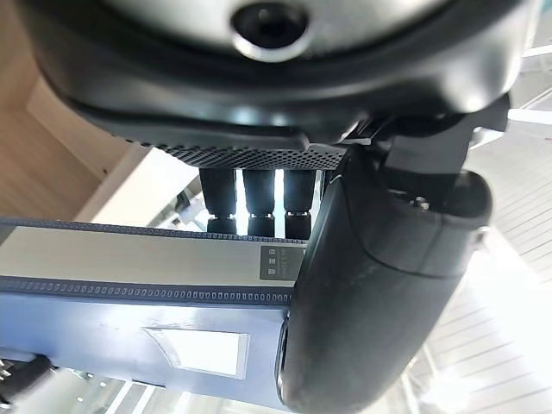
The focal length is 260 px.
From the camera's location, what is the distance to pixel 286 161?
9.7cm

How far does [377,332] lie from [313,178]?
0.08m

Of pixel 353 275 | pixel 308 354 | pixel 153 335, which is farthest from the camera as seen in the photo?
pixel 153 335

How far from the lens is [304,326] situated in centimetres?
8.0

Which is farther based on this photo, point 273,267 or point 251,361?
point 251,361

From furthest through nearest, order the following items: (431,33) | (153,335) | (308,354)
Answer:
(153,335), (308,354), (431,33)

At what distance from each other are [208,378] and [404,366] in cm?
12.0

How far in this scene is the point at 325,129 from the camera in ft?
0.18

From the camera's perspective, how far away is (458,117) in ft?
0.17

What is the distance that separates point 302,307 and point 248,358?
70mm

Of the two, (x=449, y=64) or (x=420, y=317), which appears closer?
(x=449, y=64)

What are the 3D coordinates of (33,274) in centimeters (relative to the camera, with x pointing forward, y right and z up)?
(10.8, -10.5, -2.4)

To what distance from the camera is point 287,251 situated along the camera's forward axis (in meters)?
0.11

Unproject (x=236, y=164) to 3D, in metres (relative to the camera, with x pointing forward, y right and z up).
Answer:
(0.099, -0.019, 0.020)

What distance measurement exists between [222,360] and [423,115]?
14.1cm

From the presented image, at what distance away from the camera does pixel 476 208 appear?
0.179 ft

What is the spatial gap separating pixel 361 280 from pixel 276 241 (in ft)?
0.19

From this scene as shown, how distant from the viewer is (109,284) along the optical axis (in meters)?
0.10

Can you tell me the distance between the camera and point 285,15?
0.04 metres

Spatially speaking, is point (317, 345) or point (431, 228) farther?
point (317, 345)

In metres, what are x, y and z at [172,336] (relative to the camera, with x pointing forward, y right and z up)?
(0.121, -0.053, -0.056)

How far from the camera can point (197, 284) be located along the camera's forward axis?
0.10 m
